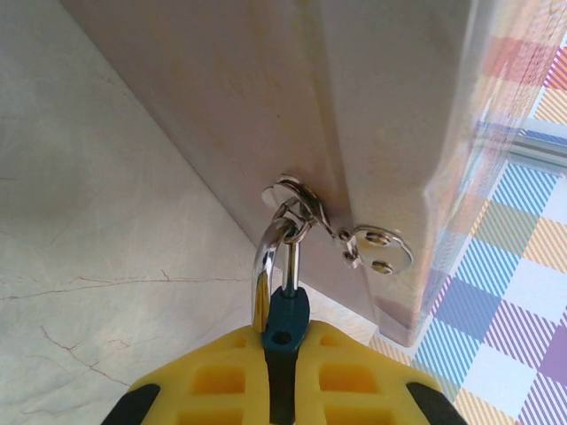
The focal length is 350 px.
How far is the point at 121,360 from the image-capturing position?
0.13 m

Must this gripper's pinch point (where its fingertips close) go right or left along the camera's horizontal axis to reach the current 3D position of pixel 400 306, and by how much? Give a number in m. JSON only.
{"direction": "right", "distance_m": 0.039}

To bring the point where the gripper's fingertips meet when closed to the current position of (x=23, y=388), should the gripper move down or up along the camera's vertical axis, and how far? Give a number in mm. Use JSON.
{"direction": "down", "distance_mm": 18}

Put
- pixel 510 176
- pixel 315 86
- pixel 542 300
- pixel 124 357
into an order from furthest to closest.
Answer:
pixel 510 176 > pixel 542 300 > pixel 124 357 > pixel 315 86

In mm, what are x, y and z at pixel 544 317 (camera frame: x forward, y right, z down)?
(603, 466, 182)

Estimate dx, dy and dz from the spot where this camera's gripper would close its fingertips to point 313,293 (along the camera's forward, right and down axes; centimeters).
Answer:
(18.8, 2.7, 2.9)

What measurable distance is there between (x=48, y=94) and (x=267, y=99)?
0.06 meters

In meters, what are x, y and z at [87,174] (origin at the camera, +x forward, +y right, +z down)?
(0.094, -0.052, -0.011)

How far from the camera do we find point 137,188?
0.359 ft

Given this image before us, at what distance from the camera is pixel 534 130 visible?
0.65 m

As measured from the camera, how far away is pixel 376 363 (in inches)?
2.73

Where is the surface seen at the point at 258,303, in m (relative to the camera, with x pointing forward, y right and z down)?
(0.084, -0.005, 0.022)

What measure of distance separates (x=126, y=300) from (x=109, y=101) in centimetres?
6.9

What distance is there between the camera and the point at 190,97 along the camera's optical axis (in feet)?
0.25

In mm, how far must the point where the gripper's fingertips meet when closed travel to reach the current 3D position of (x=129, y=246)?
60

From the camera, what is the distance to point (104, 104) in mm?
91

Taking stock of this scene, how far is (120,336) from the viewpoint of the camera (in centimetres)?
12.8

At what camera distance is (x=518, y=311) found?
2.032 ft

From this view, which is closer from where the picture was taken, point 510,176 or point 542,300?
point 542,300

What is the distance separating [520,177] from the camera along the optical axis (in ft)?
2.27

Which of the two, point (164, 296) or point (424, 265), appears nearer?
point (424, 265)

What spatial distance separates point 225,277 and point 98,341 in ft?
0.21

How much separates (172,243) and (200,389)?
2.84 inches

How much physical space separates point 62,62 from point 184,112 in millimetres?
29

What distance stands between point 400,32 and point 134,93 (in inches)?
3.16

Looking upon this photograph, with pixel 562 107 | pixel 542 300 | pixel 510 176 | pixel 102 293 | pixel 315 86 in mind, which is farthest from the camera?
pixel 510 176

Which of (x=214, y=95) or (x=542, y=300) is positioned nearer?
(x=214, y=95)
